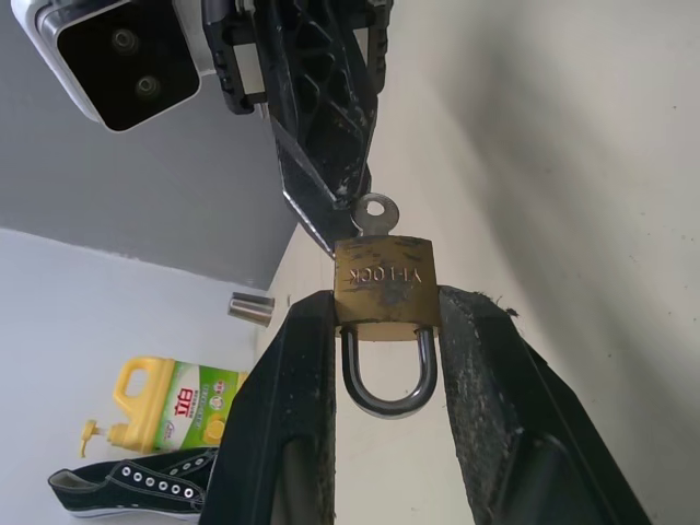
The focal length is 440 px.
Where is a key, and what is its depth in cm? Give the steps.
Pixel: (374, 214)
Edge pixels: (352, 214), (398, 214)
Span in the image = 398 − 352 = 46 px
Physical span ≈ 1.2 cm
Depth = focal length × physical span ÷ span in the image = 440 × 1.2 ÷ 46 = 11.5 cm
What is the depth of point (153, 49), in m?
0.14
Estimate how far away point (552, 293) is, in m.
0.17
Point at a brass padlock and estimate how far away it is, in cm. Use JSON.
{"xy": [383, 280], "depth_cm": 9.5}
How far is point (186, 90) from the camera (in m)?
0.15
